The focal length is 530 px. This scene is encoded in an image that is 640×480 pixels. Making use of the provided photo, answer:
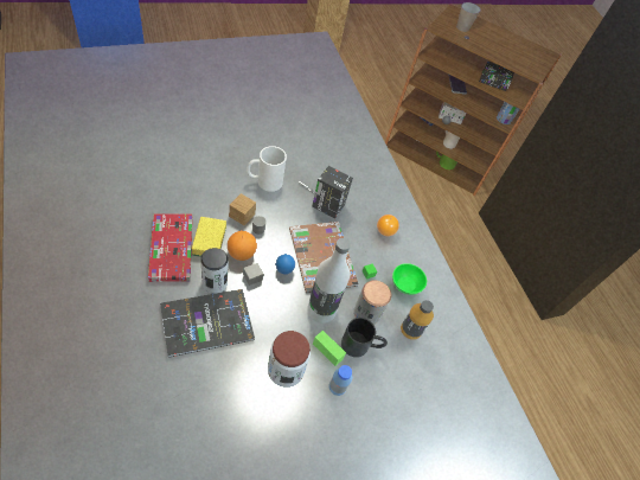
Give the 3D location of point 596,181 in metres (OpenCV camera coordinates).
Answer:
(1.010, -0.212, 1.975)

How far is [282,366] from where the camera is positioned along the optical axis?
114.2 cm

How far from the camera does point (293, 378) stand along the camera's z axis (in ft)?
3.899

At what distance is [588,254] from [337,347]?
128.3 cm

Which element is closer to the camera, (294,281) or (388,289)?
(388,289)

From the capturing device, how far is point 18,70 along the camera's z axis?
1.719 m

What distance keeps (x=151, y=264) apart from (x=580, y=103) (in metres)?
1.635

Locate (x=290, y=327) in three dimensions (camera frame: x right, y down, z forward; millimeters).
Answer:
(-74, 222, 1328)

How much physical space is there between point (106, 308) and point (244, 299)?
1.121 feet

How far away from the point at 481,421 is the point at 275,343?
0.536 m

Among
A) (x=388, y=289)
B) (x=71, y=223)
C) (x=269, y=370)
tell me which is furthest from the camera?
(x=71, y=223)

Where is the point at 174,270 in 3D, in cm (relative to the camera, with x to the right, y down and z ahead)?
(-37.5, 8.0, 134.8)

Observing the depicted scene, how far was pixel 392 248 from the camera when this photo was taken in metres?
1.524

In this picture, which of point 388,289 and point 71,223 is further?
point 71,223

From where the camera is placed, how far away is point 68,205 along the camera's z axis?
1.439 m

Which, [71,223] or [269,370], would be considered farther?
[71,223]

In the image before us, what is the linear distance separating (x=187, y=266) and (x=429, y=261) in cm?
67.5

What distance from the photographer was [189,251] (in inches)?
54.65

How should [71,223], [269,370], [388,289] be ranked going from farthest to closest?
1. [71,223]
2. [388,289]
3. [269,370]

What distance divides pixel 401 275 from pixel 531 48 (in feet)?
4.814

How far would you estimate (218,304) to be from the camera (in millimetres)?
1323

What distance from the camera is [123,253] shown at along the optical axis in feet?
4.525

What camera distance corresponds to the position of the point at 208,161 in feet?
5.284
